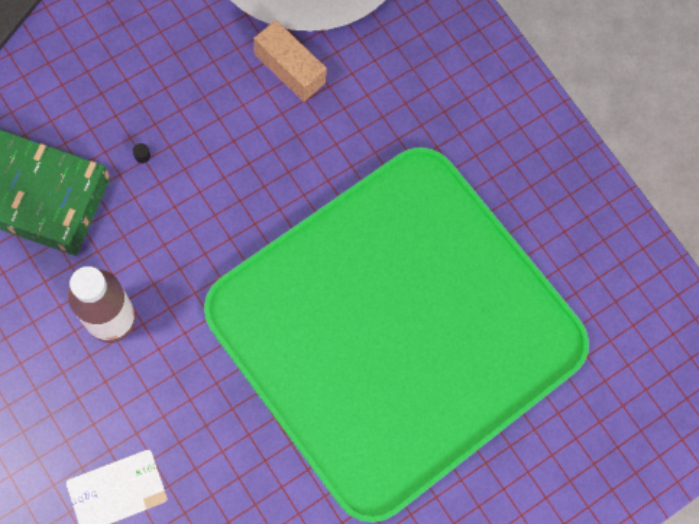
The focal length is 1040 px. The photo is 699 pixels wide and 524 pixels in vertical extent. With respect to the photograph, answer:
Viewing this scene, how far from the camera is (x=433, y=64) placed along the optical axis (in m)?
1.17

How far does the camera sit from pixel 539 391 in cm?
106.9

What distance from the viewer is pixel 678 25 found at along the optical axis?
224.6cm

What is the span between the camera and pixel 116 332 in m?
1.02

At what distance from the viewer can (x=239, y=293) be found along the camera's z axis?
3.533ft

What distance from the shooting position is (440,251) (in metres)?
1.10

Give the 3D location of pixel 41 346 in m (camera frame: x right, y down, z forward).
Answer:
(-0.311, 0.085, 1.050)

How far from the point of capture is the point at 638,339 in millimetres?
1095

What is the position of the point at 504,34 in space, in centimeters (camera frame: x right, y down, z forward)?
(17.6, -26.0, 118.6)

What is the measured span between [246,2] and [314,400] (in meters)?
0.45

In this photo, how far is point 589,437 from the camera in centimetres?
106.2

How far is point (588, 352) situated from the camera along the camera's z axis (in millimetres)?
1087

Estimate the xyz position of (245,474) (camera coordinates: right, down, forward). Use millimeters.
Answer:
(-103, 210, 1029)

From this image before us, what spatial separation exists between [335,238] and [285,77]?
0.19 metres

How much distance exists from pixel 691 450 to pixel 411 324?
12.34 inches
